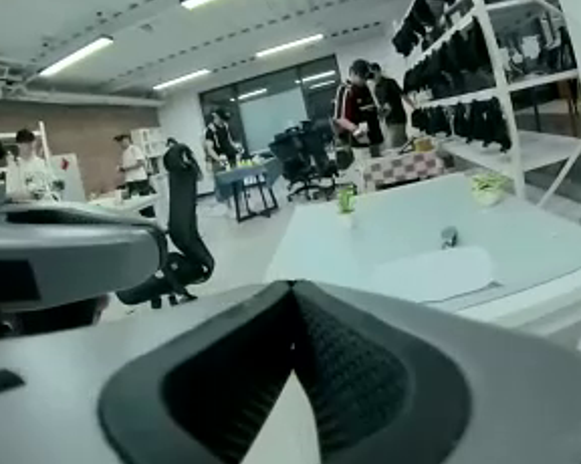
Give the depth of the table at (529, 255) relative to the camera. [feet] 1.6
